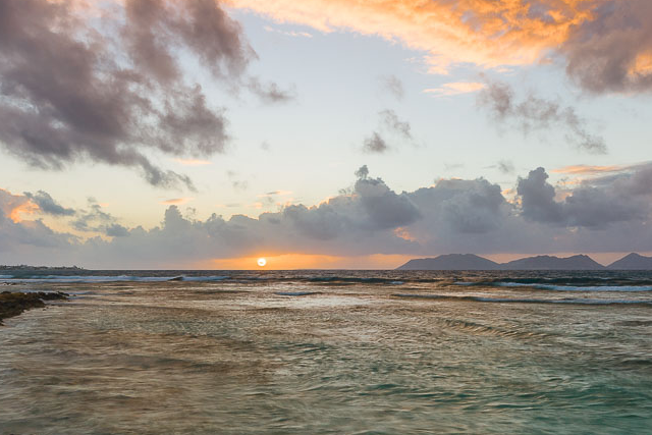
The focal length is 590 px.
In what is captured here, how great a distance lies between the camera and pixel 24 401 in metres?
12.2

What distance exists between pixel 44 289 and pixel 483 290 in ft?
162

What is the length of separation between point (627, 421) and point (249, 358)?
1139cm

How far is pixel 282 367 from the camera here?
16.4 meters

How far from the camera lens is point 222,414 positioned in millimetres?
11064

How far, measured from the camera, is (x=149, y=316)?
34.1 meters

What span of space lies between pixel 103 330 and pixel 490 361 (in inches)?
677

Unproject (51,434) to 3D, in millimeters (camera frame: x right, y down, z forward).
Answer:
(-4377, 3615, 9724)

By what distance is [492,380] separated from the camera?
1395cm

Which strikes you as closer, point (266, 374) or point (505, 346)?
point (266, 374)

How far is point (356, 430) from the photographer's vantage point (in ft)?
32.0

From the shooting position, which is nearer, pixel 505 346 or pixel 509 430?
pixel 509 430

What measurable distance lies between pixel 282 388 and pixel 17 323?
2156 cm

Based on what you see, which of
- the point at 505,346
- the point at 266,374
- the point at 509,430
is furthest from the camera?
the point at 505,346

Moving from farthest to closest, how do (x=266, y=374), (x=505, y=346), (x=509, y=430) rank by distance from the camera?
1. (x=505, y=346)
2. (x=266, y=374)
3. (x=509, y=430)

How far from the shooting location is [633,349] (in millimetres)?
18637

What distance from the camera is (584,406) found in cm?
1118

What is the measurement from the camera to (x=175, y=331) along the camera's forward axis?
26219 mm

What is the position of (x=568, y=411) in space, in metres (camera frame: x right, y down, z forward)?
(4.87, 3.90, 10.88)

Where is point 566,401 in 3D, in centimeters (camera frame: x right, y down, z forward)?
(514, 396, 1163)

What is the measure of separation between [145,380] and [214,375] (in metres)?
1.67

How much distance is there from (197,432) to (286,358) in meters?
8.39
